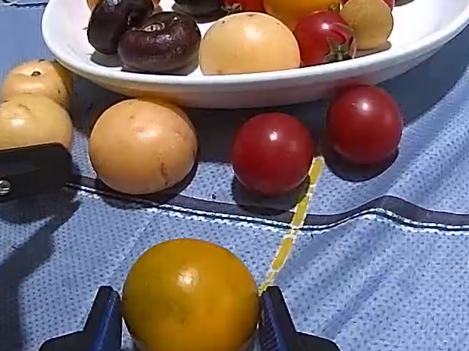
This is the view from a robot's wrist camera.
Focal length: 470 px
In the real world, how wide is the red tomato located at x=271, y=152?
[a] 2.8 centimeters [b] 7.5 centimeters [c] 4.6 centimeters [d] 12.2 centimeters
[a] 2.8 centimeters
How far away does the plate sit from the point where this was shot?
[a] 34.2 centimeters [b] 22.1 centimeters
[b] 22.1 centimeters
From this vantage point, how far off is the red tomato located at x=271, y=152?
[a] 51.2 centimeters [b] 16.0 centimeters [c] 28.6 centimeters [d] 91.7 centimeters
[b] 16.0 centimeters
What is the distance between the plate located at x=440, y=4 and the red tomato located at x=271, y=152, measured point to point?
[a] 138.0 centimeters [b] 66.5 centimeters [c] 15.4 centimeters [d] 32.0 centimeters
[c] 15.4 centimeters
